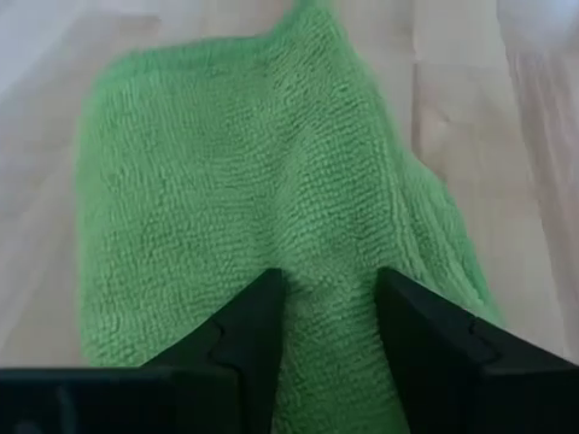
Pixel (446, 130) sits 16.6 cm from the camera.
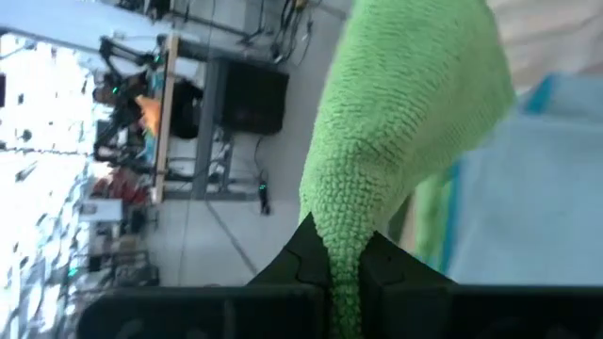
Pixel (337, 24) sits 187.1 cm from the camera.
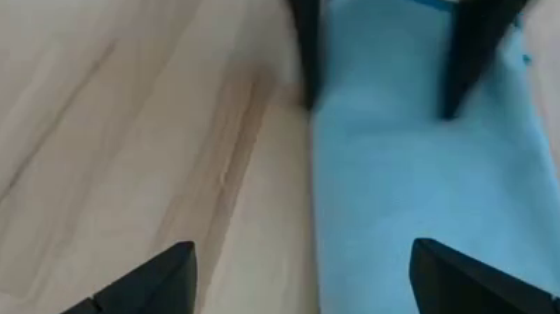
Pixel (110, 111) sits 17.2 cm from the camera.
